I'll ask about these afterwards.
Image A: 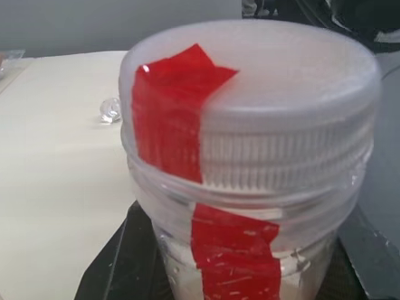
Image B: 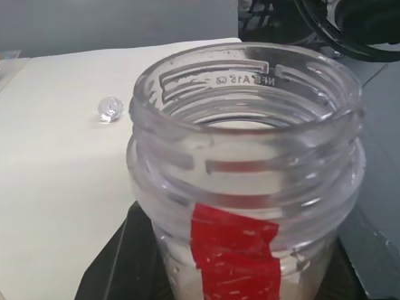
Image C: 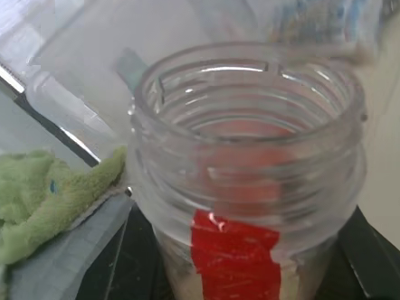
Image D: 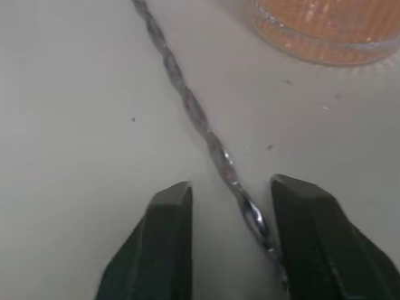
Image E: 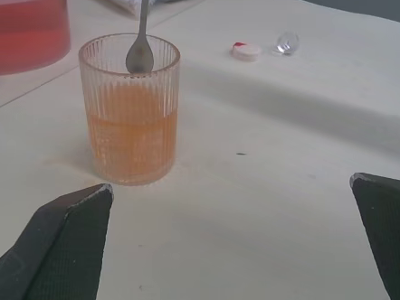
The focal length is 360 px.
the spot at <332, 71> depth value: 45.6 cm
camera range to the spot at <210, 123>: 34.4 cm
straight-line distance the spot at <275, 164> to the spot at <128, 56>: 14.7 cm
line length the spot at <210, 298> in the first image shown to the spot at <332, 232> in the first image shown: 2.4 cm
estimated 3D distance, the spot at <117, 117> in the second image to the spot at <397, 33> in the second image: 30.8 cm
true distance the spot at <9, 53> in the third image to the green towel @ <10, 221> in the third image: 38.2 cm
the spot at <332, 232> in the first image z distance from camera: 6.2 cm
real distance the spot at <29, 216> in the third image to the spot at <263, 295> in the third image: 27.0 cm
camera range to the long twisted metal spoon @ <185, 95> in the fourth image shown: 11.9 cm
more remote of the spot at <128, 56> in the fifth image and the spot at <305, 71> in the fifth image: the spot at <305, 71> in the fifth image
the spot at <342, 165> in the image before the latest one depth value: 10.4 cm
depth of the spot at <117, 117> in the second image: 44.0 cm
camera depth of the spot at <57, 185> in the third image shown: 28.6 cm
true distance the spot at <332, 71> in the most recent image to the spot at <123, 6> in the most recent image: 32.2 cm
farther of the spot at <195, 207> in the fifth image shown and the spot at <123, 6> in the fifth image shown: the spot at <123, 6> in the fifth image shown
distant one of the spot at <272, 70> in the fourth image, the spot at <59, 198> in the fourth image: the spot at <272, 70> in the fourth image
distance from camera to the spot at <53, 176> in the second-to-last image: 10.2 cm
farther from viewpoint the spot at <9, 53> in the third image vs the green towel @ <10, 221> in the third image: the spot at <9, 53> in the third image
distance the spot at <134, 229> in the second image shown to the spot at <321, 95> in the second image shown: 4.4 cm
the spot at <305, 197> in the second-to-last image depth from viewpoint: 7.9 cm
